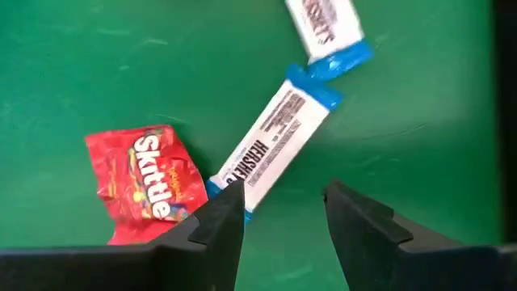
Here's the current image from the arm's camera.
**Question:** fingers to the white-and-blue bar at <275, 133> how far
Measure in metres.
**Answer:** roughly 0.042 metres

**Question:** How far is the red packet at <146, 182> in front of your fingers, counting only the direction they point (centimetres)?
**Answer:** roughly 3.4 centimetres

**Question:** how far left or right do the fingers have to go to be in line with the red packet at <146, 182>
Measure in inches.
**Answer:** left by 3.0 inches

